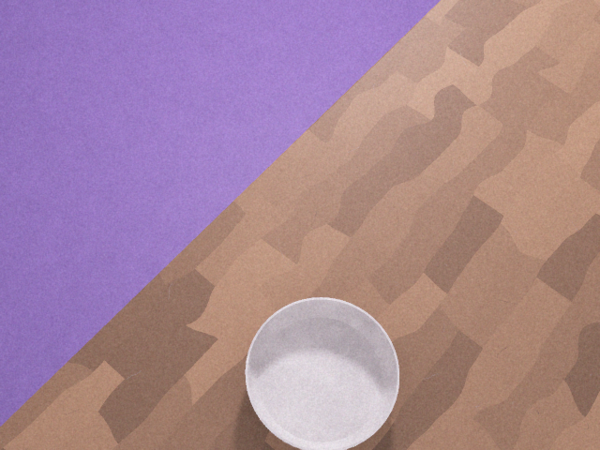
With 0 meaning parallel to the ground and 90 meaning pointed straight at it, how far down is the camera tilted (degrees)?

65°.

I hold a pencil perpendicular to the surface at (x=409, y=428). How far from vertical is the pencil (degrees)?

0°.

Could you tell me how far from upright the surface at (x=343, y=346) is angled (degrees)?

90°.

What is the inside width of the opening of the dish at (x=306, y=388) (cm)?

13 cm.

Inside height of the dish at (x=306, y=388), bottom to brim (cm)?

3 cm.

